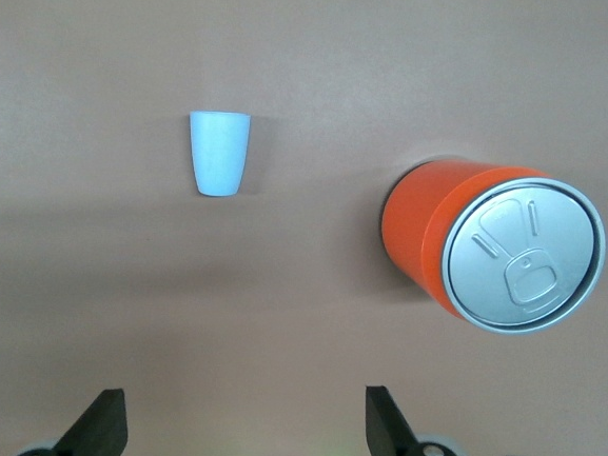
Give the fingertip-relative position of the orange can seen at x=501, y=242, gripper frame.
Right: 239 millimetres, up: 34 millimetres, forward: 241 millimetres

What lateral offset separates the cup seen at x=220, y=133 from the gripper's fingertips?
Left: 52 millimetres

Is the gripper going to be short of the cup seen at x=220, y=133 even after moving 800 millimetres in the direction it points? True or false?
False

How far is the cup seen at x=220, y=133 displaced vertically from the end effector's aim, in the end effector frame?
Up: 159 millimetres

